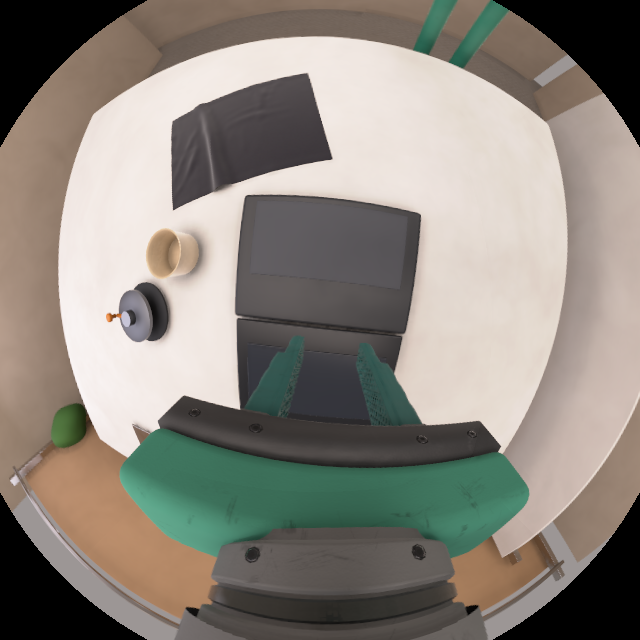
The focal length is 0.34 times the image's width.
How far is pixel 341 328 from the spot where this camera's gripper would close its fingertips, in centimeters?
22.6

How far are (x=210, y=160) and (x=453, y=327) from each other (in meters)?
0.65

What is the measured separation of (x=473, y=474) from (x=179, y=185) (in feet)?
1.99

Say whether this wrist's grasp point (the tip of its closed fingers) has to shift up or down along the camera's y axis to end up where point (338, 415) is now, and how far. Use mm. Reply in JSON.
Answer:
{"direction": "down", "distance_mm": 173}

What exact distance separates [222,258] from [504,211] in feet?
2.17

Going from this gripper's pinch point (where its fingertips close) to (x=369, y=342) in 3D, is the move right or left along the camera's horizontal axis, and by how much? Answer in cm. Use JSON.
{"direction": "right", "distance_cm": 8.2}

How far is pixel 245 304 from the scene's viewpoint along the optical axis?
40.1 cm

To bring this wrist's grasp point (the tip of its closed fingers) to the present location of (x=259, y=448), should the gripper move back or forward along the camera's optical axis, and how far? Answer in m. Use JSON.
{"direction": "back", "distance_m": 0.149}

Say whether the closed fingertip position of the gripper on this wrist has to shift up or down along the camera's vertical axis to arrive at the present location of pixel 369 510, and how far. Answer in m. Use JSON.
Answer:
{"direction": "down", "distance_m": 0.016}

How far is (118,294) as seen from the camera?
1.411 feet

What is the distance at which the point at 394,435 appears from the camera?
0.07m

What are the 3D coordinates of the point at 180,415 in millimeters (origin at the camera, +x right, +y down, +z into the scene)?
(-50, 34, 62)

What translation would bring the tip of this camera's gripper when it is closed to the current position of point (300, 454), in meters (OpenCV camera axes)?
(-0.016, 0.010, -0.149)

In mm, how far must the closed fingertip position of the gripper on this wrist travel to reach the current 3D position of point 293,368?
73

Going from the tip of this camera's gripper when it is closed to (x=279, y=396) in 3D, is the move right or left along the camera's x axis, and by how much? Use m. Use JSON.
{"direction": "left", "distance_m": 0.031}

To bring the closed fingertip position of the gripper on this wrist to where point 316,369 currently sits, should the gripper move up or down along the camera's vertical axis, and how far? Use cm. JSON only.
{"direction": "down", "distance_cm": 6.5}

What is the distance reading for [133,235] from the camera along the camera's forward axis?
392 mm

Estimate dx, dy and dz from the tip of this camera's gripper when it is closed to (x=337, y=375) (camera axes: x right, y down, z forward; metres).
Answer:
(0.023, 0.077, 0.206)

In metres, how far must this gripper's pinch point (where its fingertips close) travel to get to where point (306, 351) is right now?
0.20

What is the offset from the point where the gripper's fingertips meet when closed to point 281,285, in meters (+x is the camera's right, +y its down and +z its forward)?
(-0.080, -0.092, 0.185)
